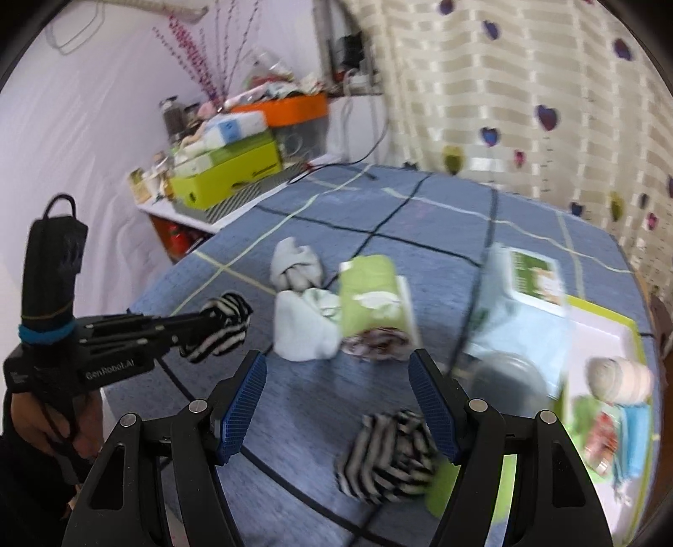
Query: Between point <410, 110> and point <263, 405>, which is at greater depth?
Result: Of point <410, 110> and point <263, 405>, the one with the larger depth is point <410, 110>.
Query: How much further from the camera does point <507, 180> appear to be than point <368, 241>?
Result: Compared with point <368, 241>, point <507, 180> is farther from the lens by 11.2 cm.
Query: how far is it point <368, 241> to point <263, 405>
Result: In the real scene, point <368, 241> and point <263, 405> are separated by 25.9 cm, point to point.
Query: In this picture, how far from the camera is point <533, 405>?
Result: Point <533, 405> sits 12.2 cm from the camera.
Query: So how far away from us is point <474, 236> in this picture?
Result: Point <474, 236> lies at roughly 35.3 cm from the camera.
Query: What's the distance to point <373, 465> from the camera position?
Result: The camera is separated from point <373, 465> by 13.6 cm.
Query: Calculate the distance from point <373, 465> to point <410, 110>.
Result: Point <373, 465> and point <410, 110> sit about 67.3 cm from each other.
